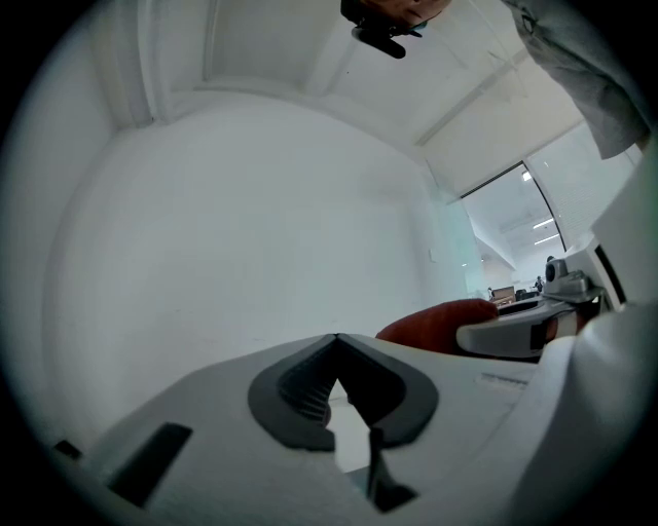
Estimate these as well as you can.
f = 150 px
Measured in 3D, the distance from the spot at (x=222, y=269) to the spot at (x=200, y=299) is 12.3 cm.
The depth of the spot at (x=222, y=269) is 46.1 cm.
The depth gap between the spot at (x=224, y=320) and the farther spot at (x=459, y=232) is 83.3 cm.
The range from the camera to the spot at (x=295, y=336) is 50.4 cm.
